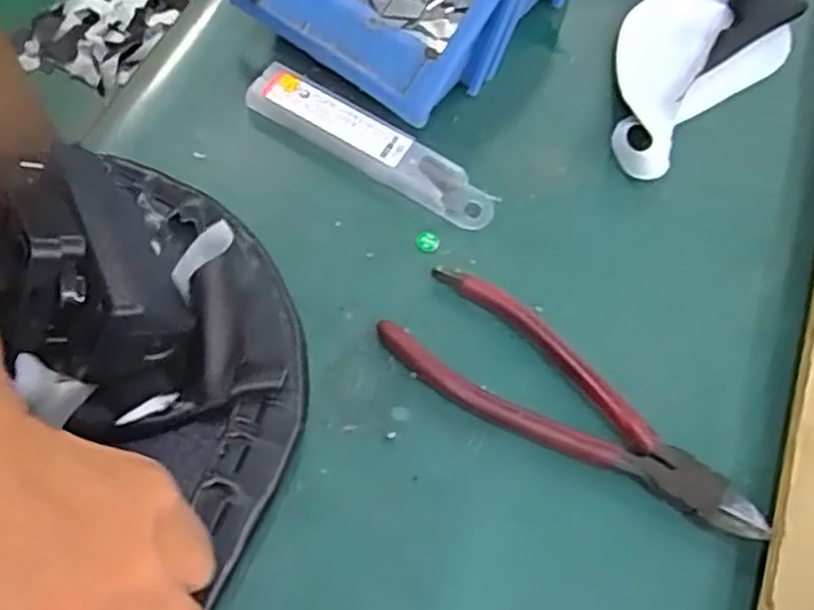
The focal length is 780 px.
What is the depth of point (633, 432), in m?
0.30
